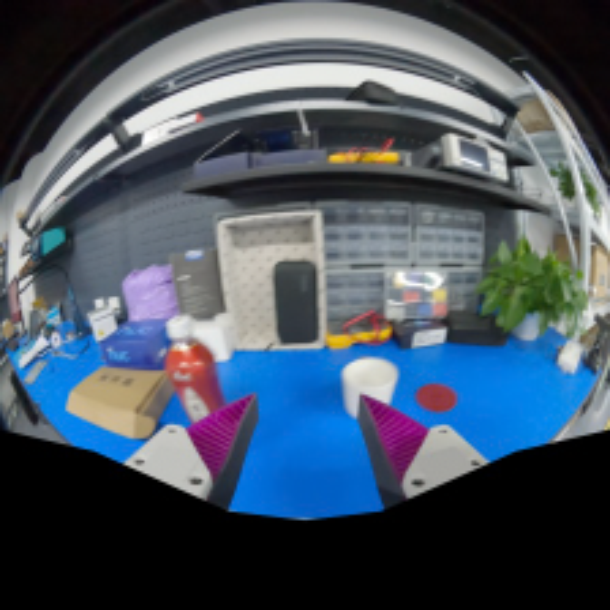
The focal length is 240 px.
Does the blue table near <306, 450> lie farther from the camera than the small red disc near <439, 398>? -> No.
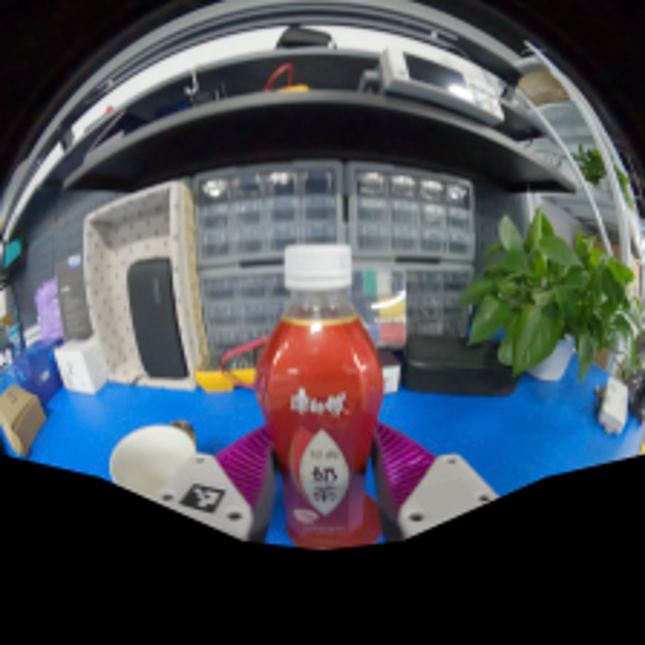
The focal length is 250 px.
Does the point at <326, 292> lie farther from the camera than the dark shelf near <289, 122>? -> No.
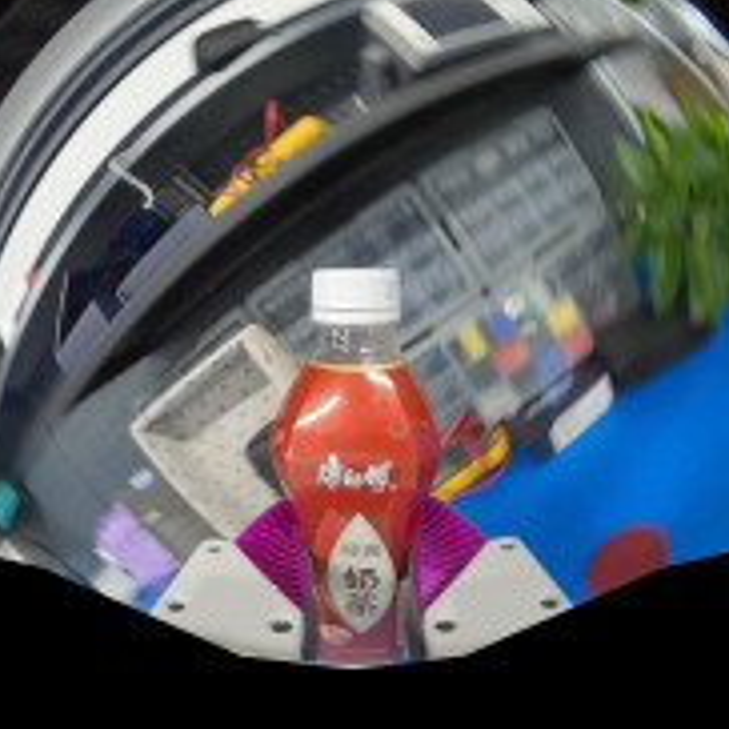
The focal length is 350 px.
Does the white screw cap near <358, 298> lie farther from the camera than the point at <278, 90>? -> No.
